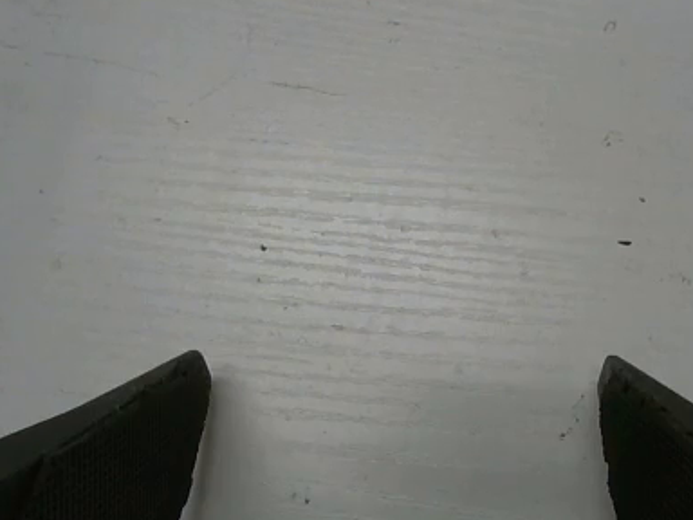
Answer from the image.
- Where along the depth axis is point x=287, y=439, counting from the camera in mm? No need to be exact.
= 151
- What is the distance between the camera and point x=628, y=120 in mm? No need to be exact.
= 164
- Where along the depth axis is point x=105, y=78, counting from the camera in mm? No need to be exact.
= 181
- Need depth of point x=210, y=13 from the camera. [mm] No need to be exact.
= 183
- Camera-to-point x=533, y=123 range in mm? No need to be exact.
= 166
